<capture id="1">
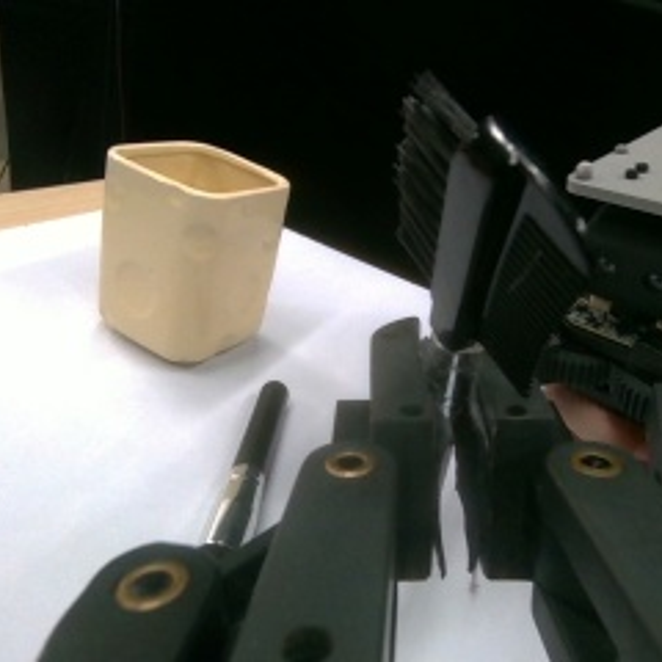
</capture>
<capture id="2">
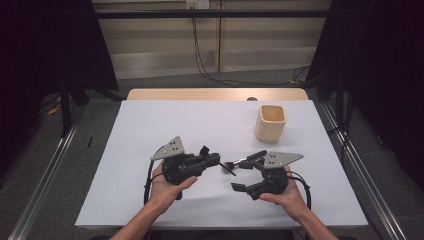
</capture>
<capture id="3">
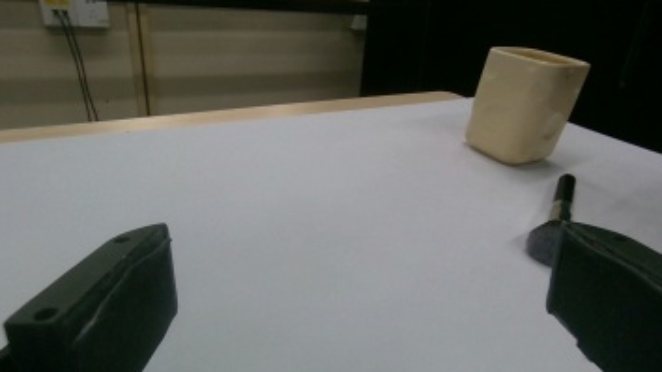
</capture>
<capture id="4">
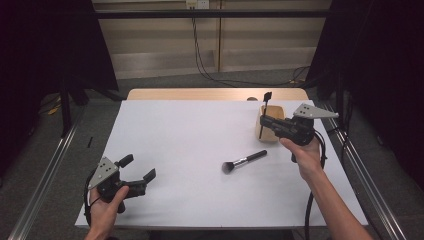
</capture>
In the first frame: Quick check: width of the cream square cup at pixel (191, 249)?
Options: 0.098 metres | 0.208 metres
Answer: 0.098 metres
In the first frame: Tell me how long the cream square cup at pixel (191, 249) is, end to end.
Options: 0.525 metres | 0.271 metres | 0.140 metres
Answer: 0.140 metres
